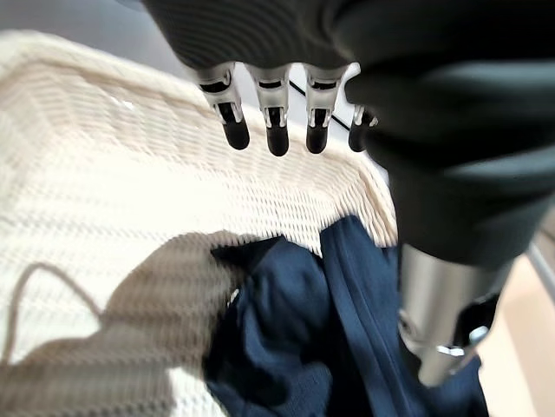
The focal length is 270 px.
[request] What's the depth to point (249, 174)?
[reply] Roughly 28.7 cm.
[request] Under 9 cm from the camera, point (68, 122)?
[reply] No.
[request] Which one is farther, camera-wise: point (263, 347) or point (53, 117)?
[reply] Point (53, 117).
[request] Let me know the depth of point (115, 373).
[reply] Roughly 16.5 cm.
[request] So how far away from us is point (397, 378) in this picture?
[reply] Roughly 15.8 cm.
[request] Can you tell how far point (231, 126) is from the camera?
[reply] Roughly 14.3 cm.
